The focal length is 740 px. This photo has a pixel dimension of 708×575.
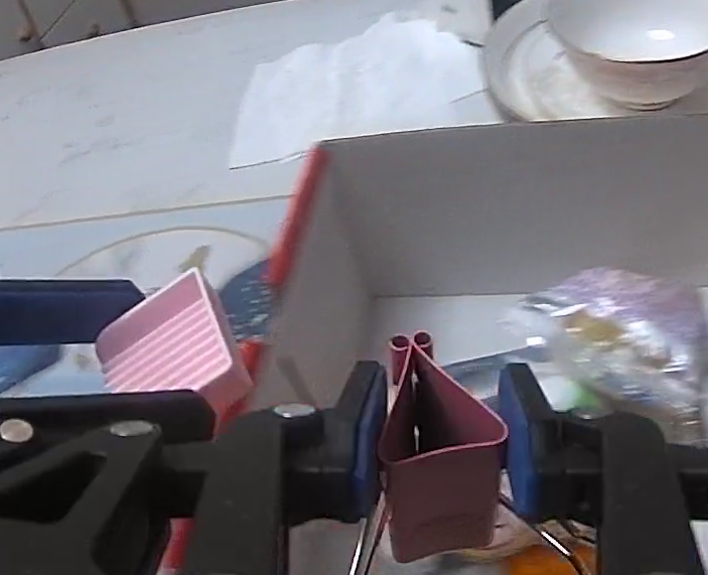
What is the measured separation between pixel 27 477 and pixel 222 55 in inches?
24.65

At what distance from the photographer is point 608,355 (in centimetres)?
27.8

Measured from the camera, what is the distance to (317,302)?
32.6 cm

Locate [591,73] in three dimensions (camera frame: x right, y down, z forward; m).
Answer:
(0.131, -0.118, 0.390)

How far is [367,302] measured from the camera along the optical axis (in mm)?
397

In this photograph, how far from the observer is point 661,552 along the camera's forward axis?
0.062 meters

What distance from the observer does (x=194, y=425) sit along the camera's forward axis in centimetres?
16.3

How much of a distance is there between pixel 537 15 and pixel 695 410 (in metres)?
0.323

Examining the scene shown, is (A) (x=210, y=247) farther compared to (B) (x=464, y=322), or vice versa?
(A) (x=210, y=247)

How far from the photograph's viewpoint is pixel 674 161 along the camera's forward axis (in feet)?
0.993

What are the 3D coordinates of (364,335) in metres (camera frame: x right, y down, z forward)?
(0.005, 0.025, 0.389)

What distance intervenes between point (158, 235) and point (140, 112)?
178mm

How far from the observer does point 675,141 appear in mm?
295

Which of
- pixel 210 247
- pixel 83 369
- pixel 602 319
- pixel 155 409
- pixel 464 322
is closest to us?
pixel 155 409

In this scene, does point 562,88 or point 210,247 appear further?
point 210,247

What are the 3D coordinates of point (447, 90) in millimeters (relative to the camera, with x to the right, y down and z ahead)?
(67, -142, 527)

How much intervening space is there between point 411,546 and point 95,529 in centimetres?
7.9

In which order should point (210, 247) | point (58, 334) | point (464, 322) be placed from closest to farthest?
point (58, 334)
point (464, 322)
point (210, 247)

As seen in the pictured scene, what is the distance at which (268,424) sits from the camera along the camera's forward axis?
0.095 meters

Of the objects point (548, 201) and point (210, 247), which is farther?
point (210, 247)

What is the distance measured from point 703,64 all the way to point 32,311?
1.131 ft

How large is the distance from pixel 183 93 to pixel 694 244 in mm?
454

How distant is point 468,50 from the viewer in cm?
55.3
